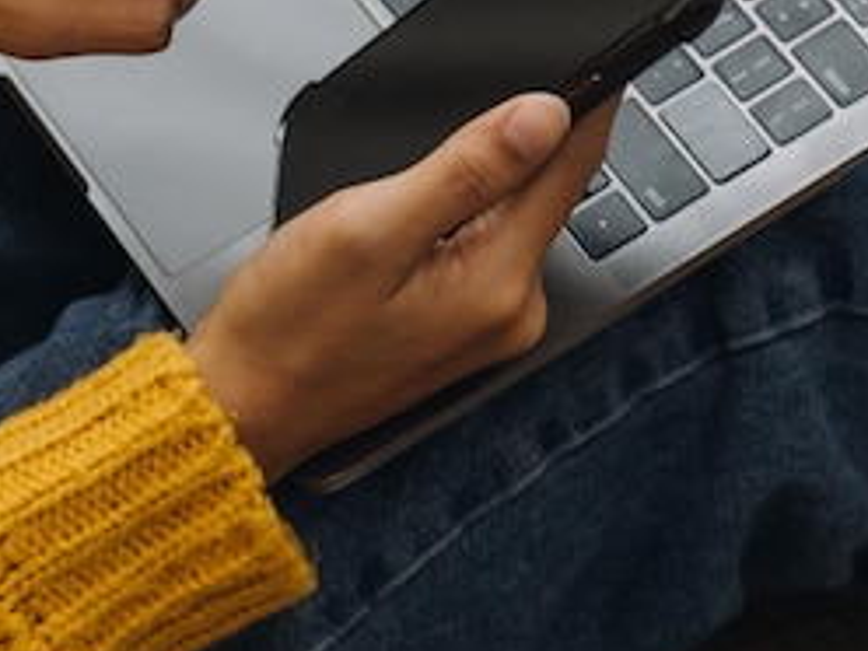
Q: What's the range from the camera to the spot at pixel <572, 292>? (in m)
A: 1.141
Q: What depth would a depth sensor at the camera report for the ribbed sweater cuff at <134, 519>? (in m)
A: 1.098
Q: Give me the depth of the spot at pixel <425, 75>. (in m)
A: 1.151
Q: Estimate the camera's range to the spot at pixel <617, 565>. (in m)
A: 1.199
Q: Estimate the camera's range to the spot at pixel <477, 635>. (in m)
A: 1.154
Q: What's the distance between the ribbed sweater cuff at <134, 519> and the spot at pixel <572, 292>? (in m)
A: 0.141
